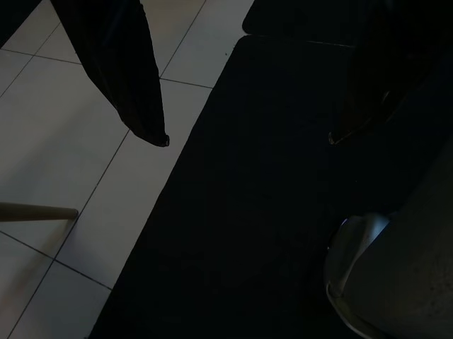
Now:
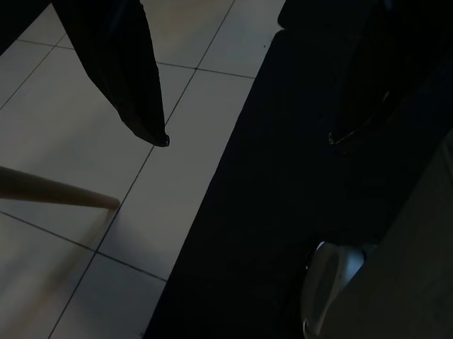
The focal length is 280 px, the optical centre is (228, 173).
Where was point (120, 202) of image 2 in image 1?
[79, 212]
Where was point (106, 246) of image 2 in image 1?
[63, 254]
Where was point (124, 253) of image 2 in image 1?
[78, 261]
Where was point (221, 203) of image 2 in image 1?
[167, 215]
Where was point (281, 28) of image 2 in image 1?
[244, 34]
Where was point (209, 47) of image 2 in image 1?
[174, 55]
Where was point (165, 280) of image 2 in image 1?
[110, 289]
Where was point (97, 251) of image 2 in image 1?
[55, 259]
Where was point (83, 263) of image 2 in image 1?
[42, 270]
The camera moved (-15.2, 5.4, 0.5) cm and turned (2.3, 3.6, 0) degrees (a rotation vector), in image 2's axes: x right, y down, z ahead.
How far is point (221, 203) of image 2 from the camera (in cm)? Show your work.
Same point in image 1: (167, 215)
Lens distortion: small
With the camera's turn undone = (167, 215) rotated by (-2.3, -3.6, 0) degrees = (148, 227)
Shift in x = 148 − 221 = -73 px
Pixels from centre = 148 − 228 = -80 px
Depth = (focal length × move right − pixels from centre × move ahead) / shift = (280 × (-15.2) − (-80) × 0.5) / (-73) = (-4256 − (-40)) / (-73) = -4216 / (-73) = 57.8 cm
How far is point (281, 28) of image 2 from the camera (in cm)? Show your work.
Same point in image 1: (244, 34)
Lens distortion: small
With the camera's turn undone = (244, 34) rotated by (-2.3, -3.6, 0) degrees = (226, 48)
Shift in x = 226 − 281 = -55 px
Pixels from centre = 226 − 228 = -2 px
Depth = (focal length × move right − pixels from centre × move ahead) / shift = (280 × (-15.2) − (-2) × 0.5) / (-55) = (-4256 − (-1)) / (-55) = -4255 / (-55) = 77.4 cm
